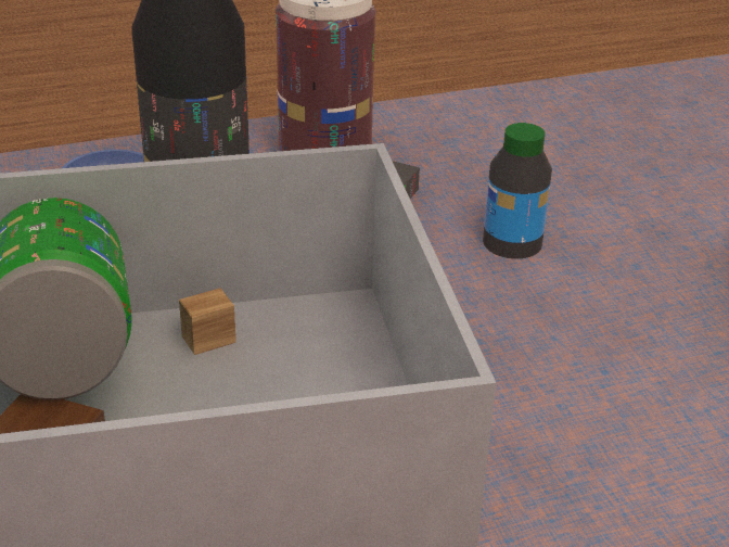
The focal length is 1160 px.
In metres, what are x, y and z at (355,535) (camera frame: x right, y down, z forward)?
(-0.005, 0.142, 0.630)

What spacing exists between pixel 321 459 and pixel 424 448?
0.055 metres

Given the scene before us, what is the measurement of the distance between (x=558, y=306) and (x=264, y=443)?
33.7 centimetres

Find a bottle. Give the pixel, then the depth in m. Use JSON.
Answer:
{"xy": [518, 193], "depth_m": 0.867}

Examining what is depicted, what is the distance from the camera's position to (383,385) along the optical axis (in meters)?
0.765

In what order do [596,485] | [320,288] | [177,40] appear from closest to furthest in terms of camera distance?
[596,485]
[177,40]
[320,288]

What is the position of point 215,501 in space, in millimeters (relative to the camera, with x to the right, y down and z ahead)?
(-76, 117, 594)

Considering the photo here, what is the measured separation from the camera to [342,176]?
0.798 meters

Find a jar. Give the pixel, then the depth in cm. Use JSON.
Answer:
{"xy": [52, 300], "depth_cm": 64.2}

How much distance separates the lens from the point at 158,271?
0.810m

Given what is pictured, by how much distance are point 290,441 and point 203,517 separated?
64mm

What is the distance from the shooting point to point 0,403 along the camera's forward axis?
2.436 feet

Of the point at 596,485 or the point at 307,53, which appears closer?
the point at 596,485

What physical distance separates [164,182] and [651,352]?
0.354 meters

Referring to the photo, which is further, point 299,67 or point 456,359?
point 299,67

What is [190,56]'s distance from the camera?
761 millimetres

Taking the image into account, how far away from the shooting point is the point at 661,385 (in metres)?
0.777

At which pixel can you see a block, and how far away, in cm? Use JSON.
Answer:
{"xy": [207, 321], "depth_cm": 77.7}

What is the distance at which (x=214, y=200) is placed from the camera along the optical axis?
2.583 feet

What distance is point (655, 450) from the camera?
0.724 metres
